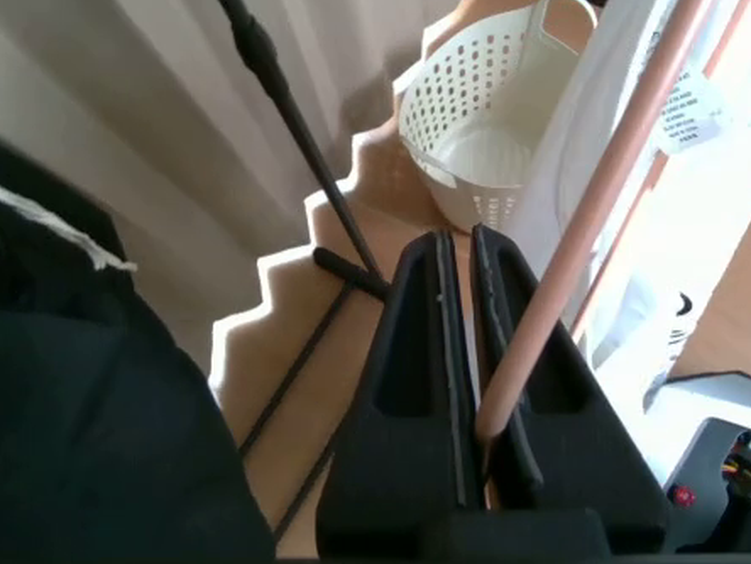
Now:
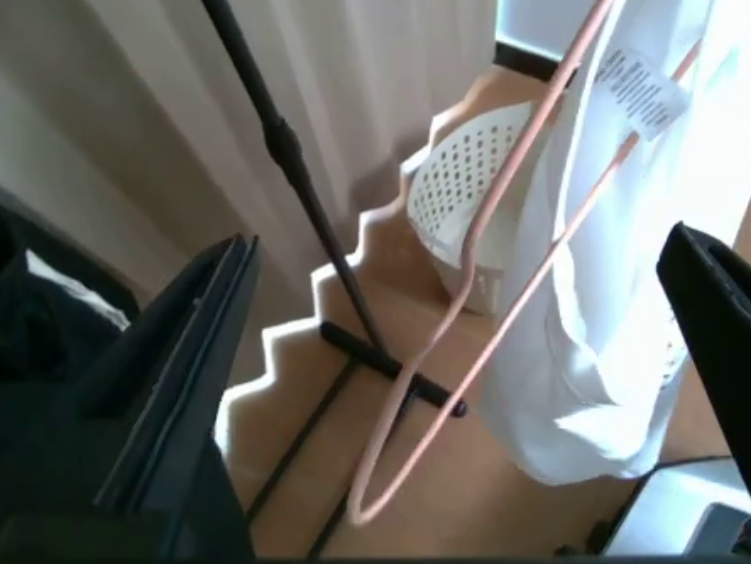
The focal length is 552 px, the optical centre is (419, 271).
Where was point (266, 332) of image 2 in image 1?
[261, 261]
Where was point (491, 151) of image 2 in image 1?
[487, 63]
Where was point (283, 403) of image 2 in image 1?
[279, 332]
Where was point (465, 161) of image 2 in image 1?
[460, 75]
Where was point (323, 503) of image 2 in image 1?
[324, 427]
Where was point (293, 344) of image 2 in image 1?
[288, 272]
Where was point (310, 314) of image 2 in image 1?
[305, 241]
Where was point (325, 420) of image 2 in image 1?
[323, 347]
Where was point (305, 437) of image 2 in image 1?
[303, 364]
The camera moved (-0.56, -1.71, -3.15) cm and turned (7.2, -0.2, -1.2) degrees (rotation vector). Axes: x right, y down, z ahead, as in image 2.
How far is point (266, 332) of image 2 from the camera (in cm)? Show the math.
In image 1: (261, 261)
Lens distortion: small
Without the rotation = (261, 261) rotated by (-7.2, 0.2, 1.2) degrees = (262, 327)
Parallax in y = 327 − 332 = -5 px, too small to triangulate
Depth ≈ 131.9 cm
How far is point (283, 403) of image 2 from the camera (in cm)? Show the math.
In image 1: (279, 332)
Lens distortion: small
Without the rotation = (279, 332) rotated by (-7.2, 0.2, 1.2) degrees = (276, 400)
Parallax in x = 276 − 283 = -7 px, too small to triangulate
Depth ≈ 132.3 cm
